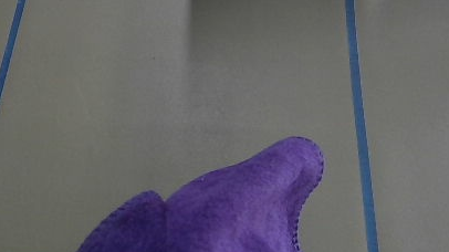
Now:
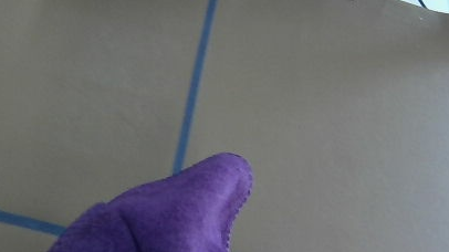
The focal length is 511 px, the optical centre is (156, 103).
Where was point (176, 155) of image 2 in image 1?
[360, 186]
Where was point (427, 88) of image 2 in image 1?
out of view
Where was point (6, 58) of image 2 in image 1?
[169, 125]
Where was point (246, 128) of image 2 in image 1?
[425, 143]
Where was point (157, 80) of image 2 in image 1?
[318, 113]
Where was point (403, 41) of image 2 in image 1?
out of view
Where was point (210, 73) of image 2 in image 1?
[370, 94]
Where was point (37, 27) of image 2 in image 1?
[188, 88]
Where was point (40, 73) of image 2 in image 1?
[204, 133]
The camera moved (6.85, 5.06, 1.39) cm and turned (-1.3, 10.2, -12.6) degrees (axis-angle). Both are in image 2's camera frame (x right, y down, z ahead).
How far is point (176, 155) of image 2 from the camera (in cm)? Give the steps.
In image 1: (360, 186)
Lens distortion: small
Without the rotation = (360, 186) rotated by (1.3, -10.2, 12.6) degrees = (241, 201)
Parallax in x = 241 − 176 = 65 px
Pixels from centre = 241 − 156 = 85 px
Depth = (focal length × move right − pixels from centre × move ahead) ÷ parallax = (511 × 6.85 − 85 × 1.39) ÷ 65 = (3500.35 − 118.15) ÷ 65 = 3382.2 ÷ 65 = 52.0 cm
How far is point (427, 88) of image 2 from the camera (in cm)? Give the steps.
In image 1: out of view, so can't triangulate
Estimated depth ≈ 62.9 cm
